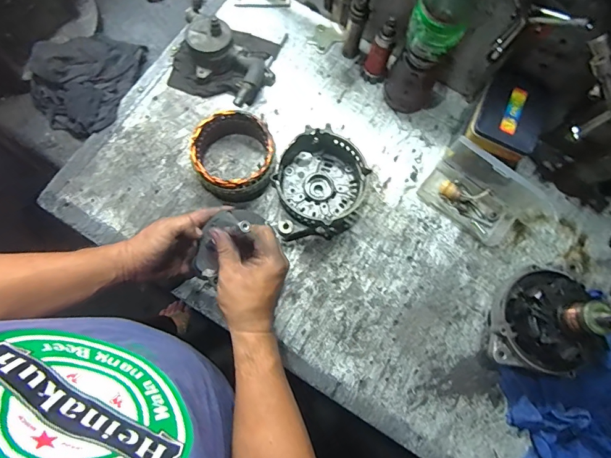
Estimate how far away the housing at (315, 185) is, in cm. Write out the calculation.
Edge pixels: (322, 129), (322, 237)
Physical size ~ 17.4 cm
Apparent size = 237 - 129 = 108 px
Focal length ~ 390 px
Distance = focal length * physical size / apparent size = 390 * 17.4 / 108 = 62.8 cm
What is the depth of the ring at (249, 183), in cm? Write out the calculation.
Edge pixels: (232, 110), (232, 203)
Physical size ~ 15.2 cm
Apparent size = 203 - 110 = 93 px
Distance = focal length * physical size / apparent size = 390 * 15.2 / 93 = 63.7 cm
